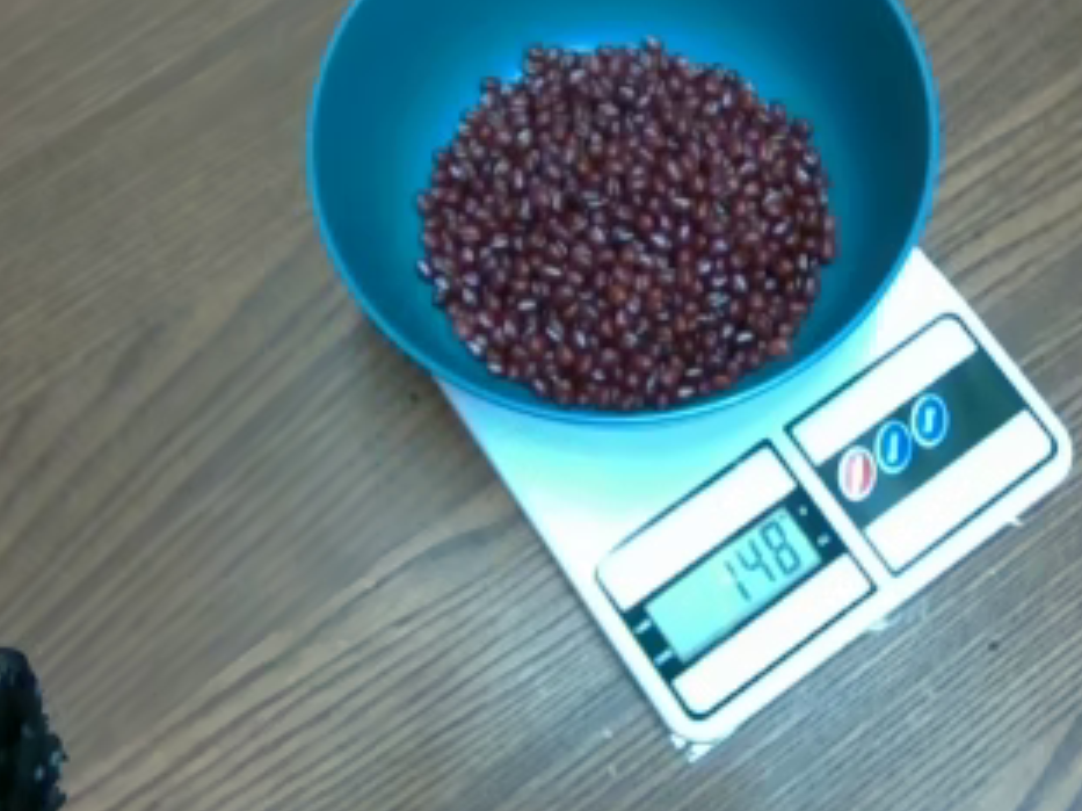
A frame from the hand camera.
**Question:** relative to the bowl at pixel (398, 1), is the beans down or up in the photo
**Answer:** down

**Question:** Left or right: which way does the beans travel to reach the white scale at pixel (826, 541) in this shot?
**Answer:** right

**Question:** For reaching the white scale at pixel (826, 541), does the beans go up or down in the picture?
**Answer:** down

